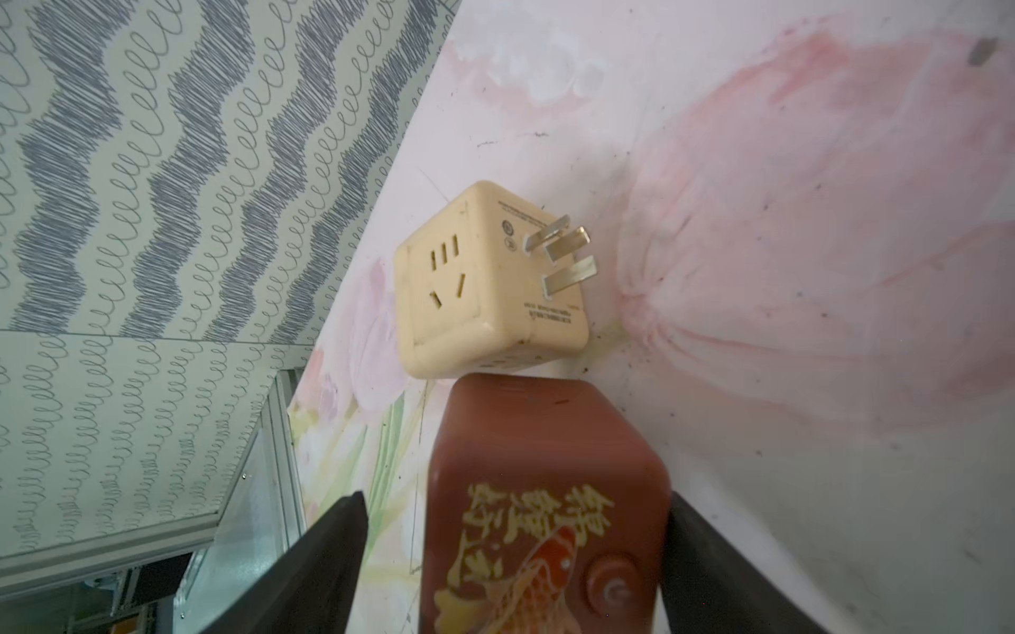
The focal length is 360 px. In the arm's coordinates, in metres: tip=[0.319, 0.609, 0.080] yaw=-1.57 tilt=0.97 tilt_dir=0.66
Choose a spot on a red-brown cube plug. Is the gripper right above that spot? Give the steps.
Red-brown cube plug: at (549, 494)
Spot straight below the gripper: (504, 512)
Gap right in the picture: about 0.023 m
Gap up in the picture: about 0.009 m
Picture right, in the arm's axes = (cos(yaw), sin(yaw)) = (cos(-1.57), sin(-1.57)) = (0.001, -1.000)
Picture up, in the arm's axes = (-sin(yaw), cos(yaw)) = (1.000, 0.001)
Move = gap right * picture right + gap up * picture up = 0.023 * (0.001, -1.000) + 0.009 * (1.000, 0.001) = (0.009, -0.023) m
Target = tip + move = (0.319, 0.609) + (0.009, -0.023) = (0.328, 0.586) m
Distance to move = sqrt(0.009^2 + (-0.023)^2) = 0.025 m
Lined up (within 0.02 m)? 0.025 >= 0.02, so no
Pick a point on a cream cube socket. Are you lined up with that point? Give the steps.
Cream cube socket: at (489, 285)
Spot straight below the gripper: (504, 512)
Gap right in the picture: about -0.005 m
Gap up in the picture: about 0.060 m
Picture right, in the arm's axes = (cos(yaw), sin(yaw)) = (cos(-1.57), sin(-1.57)) = (0.001, -1.000)
Picture up, in the arm's axes = (-sin(yaw), cos(yaw)) = (1.000, 0.001)
Move = gap right * picture right + gap up * picture up = -0.005 * (0.001, -1.000) + 0.060 * (1.000, 0.001) = (0.060, 0.005) m
Target = tip + move = (0.319, 0.609) + (0.060, 0.005) = (0.379, 0.614) m
Distance to move = sqrt(0.060^2 + 0.005^2) = 0.060 m
Lined up (within 0.02 m)? 0.060 >= 0.02, so no
